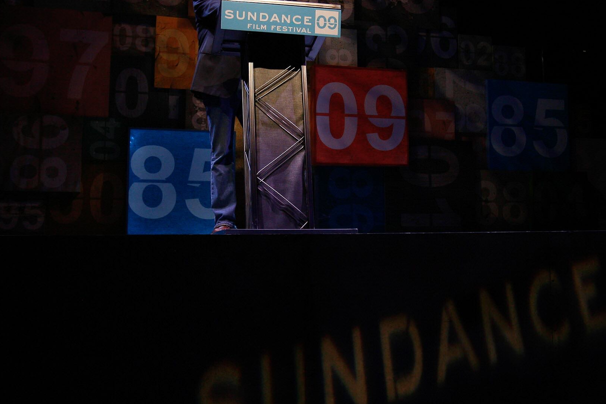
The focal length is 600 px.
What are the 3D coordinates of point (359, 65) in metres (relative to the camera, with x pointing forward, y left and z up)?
(4.67, -0.45, 1.07)

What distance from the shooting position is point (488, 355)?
1.85 metres

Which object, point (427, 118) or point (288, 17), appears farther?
point (427, 118)

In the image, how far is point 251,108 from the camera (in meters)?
2.32

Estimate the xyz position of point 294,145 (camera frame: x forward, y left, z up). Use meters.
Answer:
(2.40, 0.03, 0.23)

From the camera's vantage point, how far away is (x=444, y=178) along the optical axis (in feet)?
15.6

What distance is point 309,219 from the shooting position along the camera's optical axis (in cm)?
235

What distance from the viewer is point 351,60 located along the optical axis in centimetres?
464

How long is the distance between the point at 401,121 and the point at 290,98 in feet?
7.66

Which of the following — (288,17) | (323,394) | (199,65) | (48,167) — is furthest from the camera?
(48,167)

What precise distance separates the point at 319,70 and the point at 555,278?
2.94m

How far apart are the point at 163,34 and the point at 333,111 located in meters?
1.38

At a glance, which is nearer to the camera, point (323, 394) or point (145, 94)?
point (323, 394)

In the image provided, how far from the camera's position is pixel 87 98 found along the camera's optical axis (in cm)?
430

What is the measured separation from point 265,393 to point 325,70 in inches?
126

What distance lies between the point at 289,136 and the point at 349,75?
2283 mm

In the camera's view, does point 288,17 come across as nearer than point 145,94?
Yes

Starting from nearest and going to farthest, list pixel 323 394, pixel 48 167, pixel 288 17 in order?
pixel 323 394 → pixel 288 17 → pixel 48 167

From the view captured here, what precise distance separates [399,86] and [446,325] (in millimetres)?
3095

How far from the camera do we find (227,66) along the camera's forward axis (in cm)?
278

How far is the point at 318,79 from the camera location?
4481 mm

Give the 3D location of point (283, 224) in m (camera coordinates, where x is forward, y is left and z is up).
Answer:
(2.33, 0.07, -0.09)

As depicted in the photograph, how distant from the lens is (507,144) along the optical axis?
4885 millimetres
